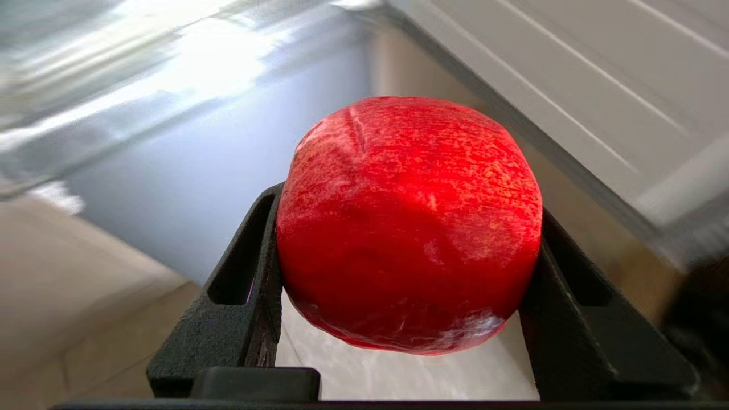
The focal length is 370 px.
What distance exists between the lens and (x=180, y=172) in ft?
2.223

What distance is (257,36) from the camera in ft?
1.844

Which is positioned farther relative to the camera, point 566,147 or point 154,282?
point 154,282

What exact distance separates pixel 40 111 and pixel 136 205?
0.227 metres

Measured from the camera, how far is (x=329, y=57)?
0.670 m

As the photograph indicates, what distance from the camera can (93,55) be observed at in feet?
1.702

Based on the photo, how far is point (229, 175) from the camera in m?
0.756

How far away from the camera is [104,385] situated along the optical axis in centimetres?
103.3

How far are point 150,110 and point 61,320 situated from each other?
745 mm

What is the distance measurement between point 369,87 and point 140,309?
0.943m

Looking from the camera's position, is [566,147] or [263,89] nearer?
[566,147]

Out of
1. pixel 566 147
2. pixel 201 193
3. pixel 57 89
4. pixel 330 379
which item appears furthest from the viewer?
pixel 330 379

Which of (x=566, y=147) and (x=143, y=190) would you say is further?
(x=143, y=190)

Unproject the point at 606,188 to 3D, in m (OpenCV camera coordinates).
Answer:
(0.224, -0.012, 0.346)

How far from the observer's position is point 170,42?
0.535 meters

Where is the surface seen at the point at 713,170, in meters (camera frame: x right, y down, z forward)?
(0.243, -0.022, 0.259)

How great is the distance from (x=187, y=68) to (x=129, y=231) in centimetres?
37.1

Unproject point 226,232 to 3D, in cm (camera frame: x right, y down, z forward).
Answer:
(-33.7, 7.3, 89.3)

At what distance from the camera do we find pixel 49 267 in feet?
2.586

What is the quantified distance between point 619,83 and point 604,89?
16mm

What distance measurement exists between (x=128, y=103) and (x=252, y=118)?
0.650ft

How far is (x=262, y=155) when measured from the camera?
2.515ft

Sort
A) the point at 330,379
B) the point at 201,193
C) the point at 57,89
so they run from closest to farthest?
the point at 57,89, the point at 201,193, the point at 330,379
